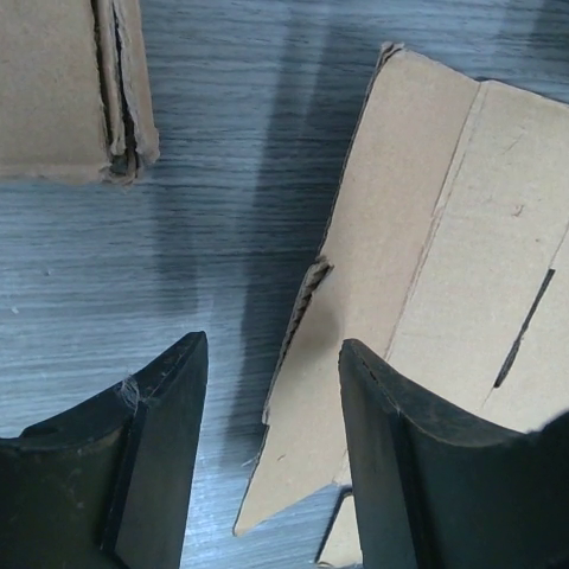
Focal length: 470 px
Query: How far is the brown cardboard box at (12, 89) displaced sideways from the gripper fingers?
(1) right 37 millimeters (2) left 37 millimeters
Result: (2)
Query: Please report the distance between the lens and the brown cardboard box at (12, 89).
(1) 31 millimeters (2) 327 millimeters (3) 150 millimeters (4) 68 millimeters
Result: (4)
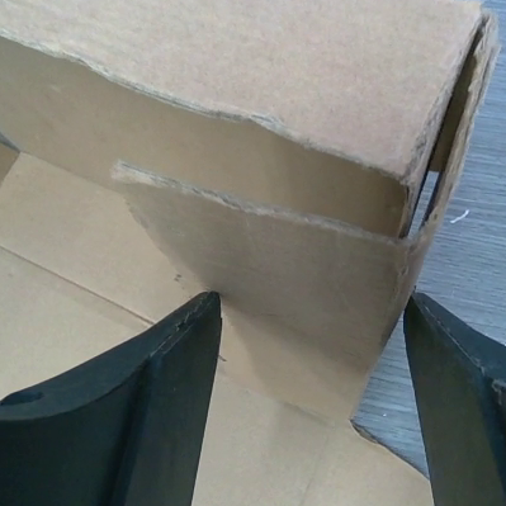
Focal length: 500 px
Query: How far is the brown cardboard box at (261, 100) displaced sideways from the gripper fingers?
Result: Left 11 millimeters.
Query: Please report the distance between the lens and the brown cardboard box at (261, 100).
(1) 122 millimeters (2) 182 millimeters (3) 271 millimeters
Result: (1)
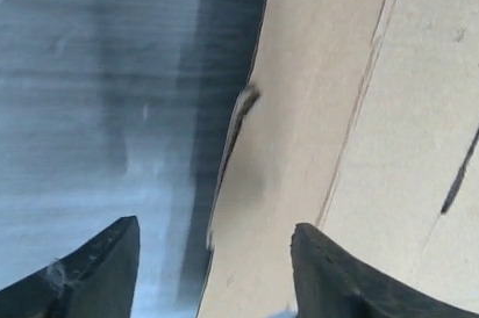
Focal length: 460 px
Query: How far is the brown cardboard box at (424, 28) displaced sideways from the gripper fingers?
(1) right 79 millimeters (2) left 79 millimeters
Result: (1)
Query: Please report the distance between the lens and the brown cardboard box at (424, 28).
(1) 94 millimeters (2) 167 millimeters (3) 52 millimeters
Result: (2)
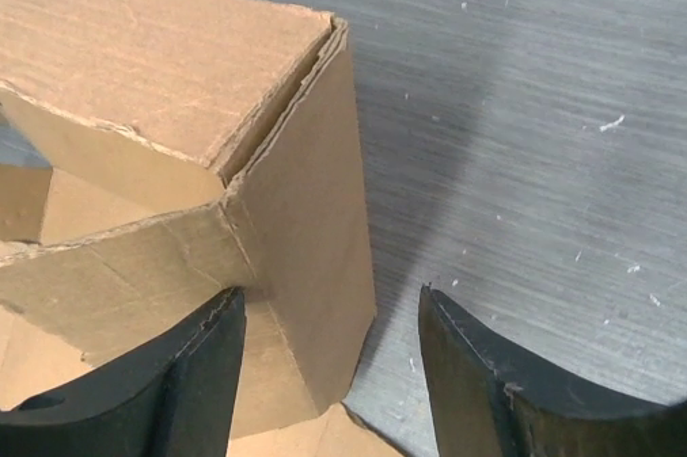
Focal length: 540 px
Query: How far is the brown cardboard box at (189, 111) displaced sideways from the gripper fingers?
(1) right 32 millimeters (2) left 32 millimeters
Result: (2)
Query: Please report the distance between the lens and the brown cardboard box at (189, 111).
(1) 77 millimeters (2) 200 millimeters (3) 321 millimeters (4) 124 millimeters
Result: (4)
